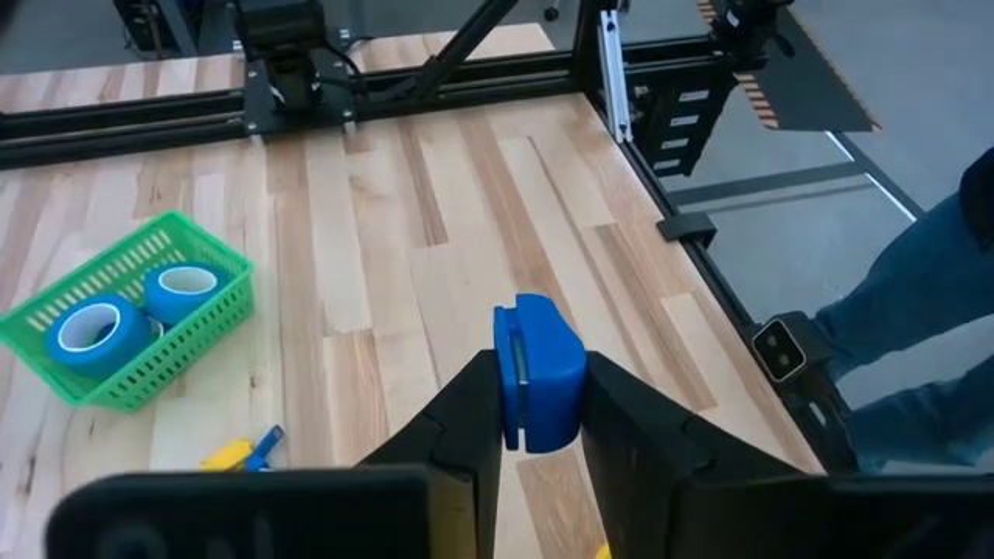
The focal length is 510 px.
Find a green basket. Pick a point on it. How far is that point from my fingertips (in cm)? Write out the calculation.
Where the fingertips would meet: pixel (546, 372), depth ≈ 11.0 cm
Green basket: pixel (166, 241), depth ≈ 44.5 cm
Ahead = object depth - fingertip depth = 44.5 - 11.0 = 33.5 cm
Right of the fingertips ≈ -30.7 cm
Down from the fingertips ≈ -5.7 cm
Total distance = √(ahead² + right² + down²) = √(33.5² + (-30.7)² + (-5.7)²) = 45.8 cm
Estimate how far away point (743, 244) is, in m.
1.65
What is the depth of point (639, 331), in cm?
45.6
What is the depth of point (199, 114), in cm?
59.6
